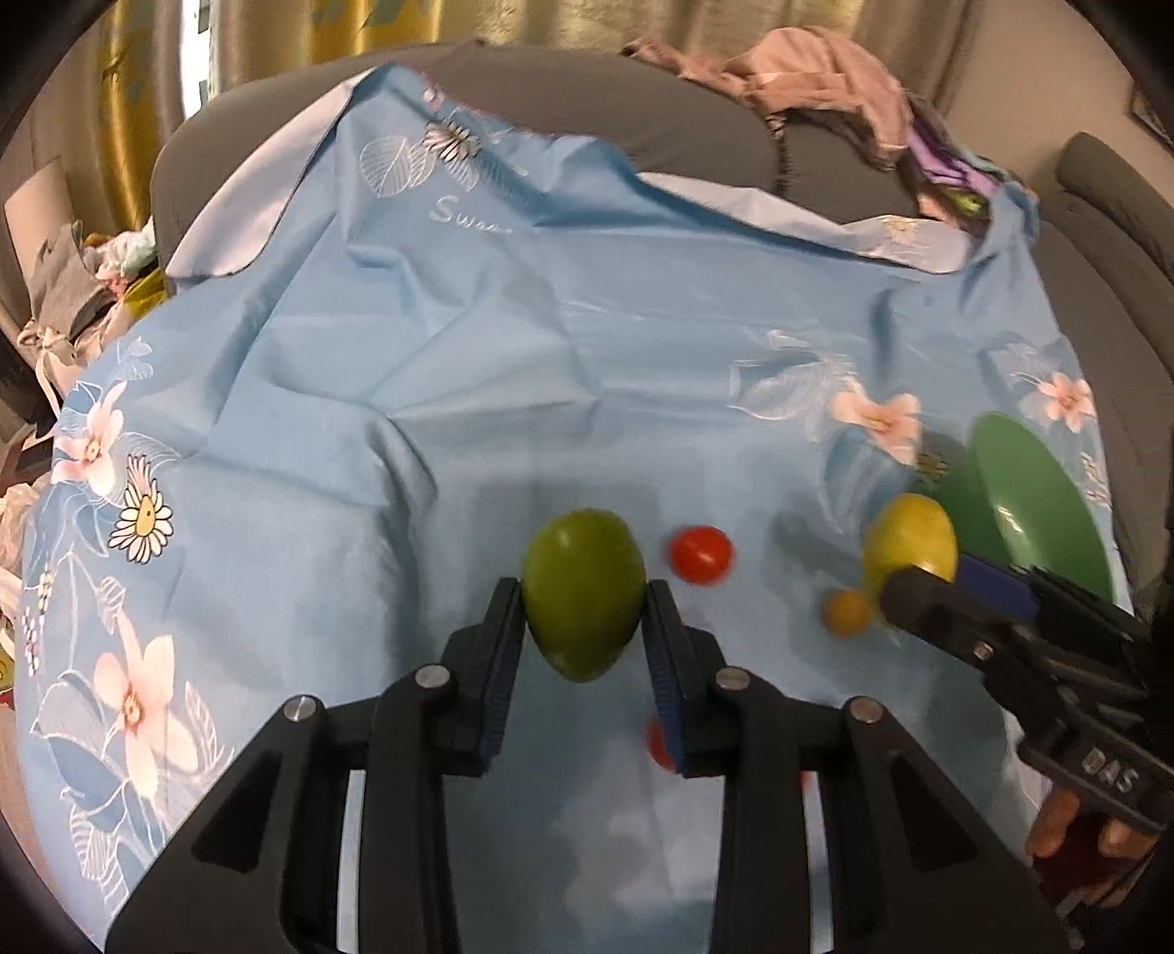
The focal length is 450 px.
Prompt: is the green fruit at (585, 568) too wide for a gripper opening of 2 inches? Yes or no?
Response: no

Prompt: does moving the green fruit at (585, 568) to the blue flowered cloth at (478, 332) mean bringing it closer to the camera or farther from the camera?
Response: farther

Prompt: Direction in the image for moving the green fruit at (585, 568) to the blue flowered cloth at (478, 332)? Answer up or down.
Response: up

